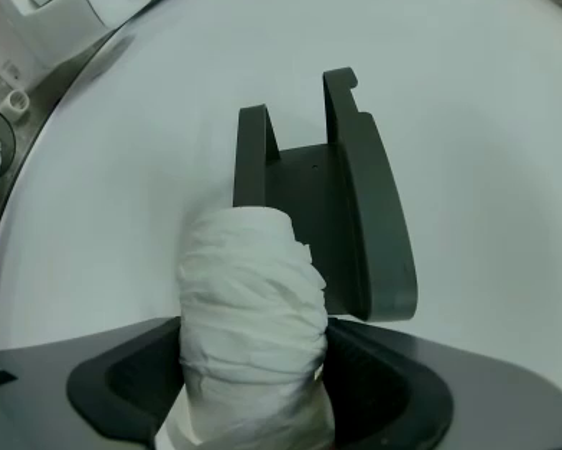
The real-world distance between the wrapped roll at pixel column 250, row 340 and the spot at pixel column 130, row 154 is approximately 14.7 inches.
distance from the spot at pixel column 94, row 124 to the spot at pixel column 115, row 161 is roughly 9.3 inches
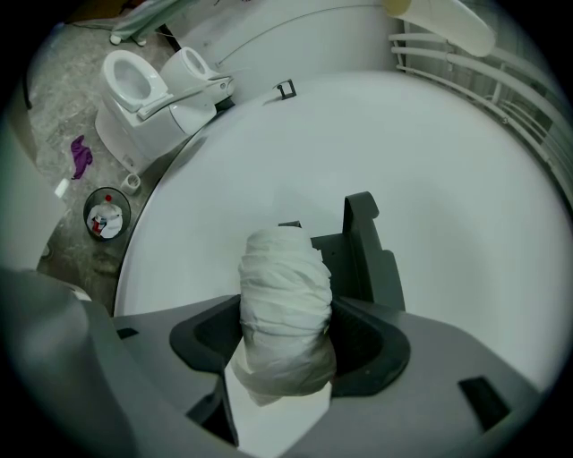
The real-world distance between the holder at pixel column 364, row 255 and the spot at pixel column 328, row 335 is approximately 2.6 inches.
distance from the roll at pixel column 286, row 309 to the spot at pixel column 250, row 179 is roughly 12.9 inches
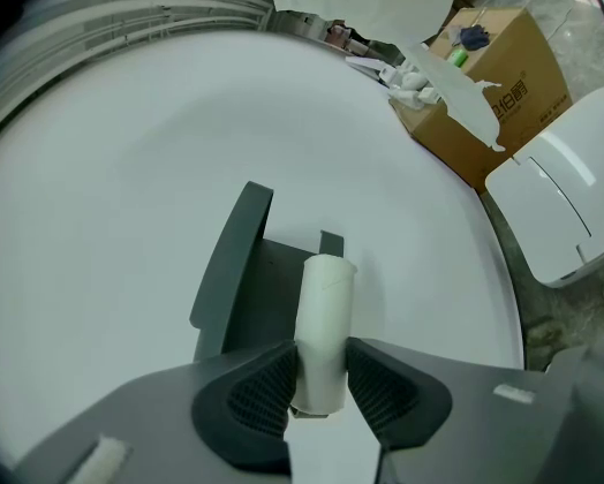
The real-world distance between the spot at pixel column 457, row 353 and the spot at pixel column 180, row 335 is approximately 17.5 inches.
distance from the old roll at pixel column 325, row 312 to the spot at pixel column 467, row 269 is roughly 19.0 inches
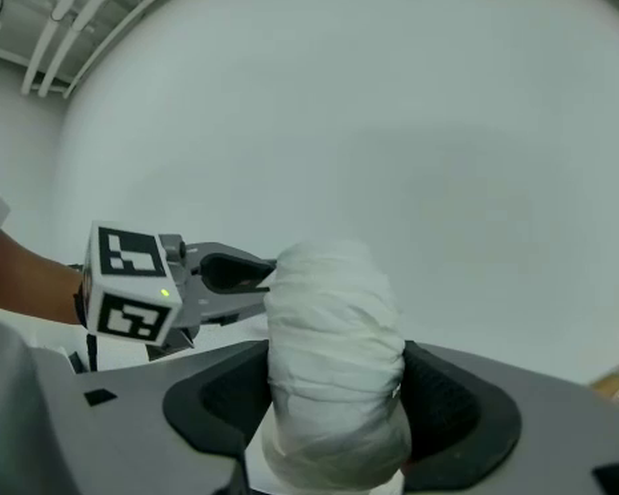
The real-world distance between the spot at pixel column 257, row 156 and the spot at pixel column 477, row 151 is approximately 17.5 inches.
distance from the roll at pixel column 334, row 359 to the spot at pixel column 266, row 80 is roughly 21.4 inches
